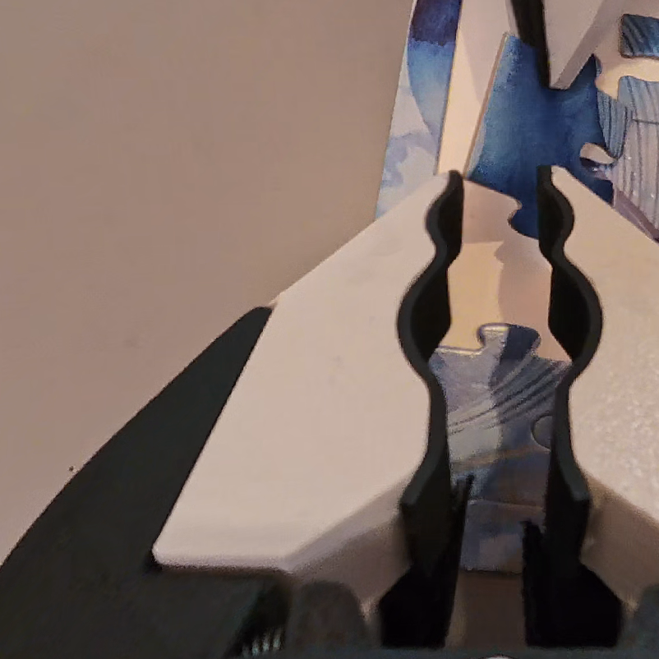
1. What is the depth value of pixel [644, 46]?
0.165 m
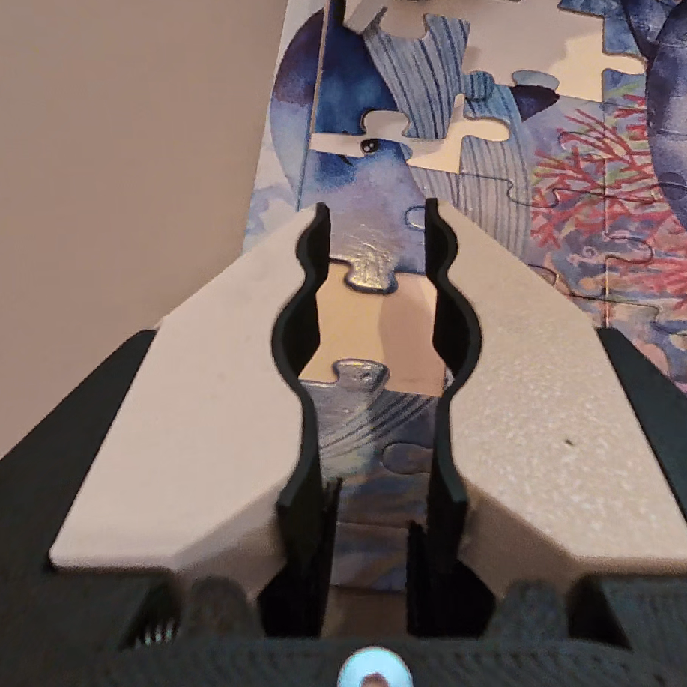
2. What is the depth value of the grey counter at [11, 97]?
0.172 m
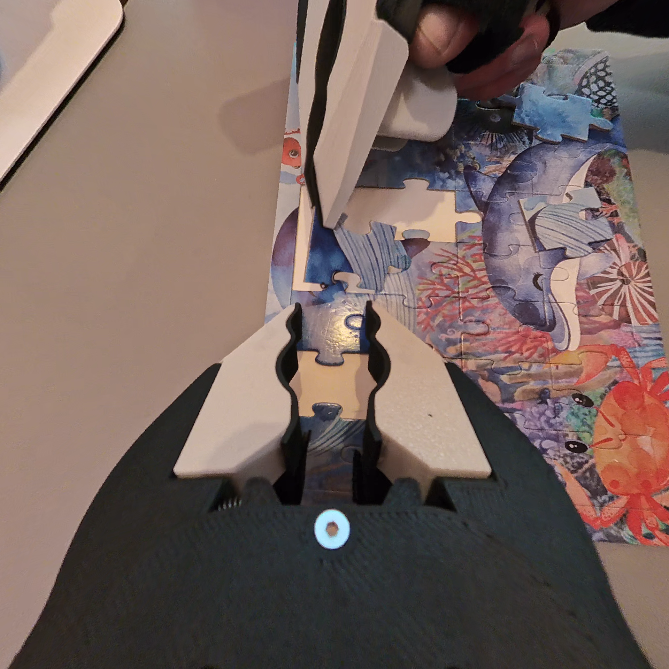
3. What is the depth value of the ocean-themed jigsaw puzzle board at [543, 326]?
0.154 m
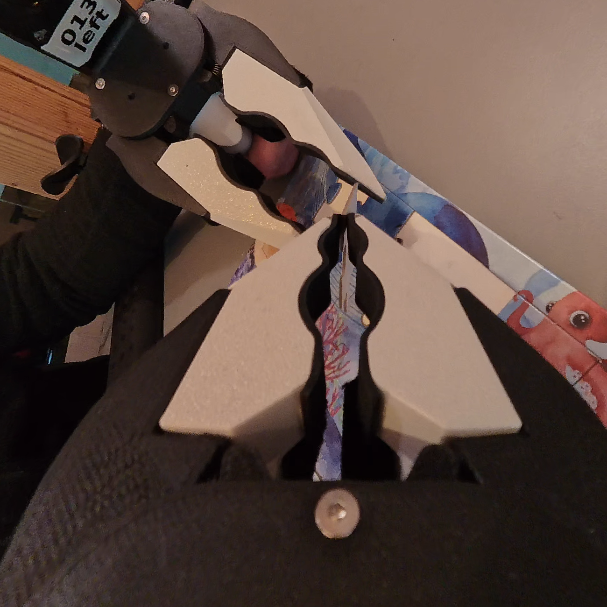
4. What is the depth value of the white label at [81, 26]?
0.166 m
